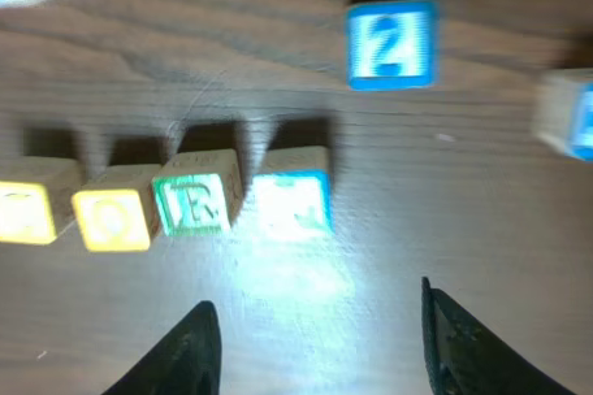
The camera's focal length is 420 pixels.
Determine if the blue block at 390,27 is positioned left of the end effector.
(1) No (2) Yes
(1)
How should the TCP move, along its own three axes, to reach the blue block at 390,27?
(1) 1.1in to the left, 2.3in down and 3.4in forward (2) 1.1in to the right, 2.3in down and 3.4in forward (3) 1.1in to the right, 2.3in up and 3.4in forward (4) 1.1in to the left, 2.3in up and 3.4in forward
(3)
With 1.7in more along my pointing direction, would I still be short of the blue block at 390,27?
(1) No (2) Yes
(2)
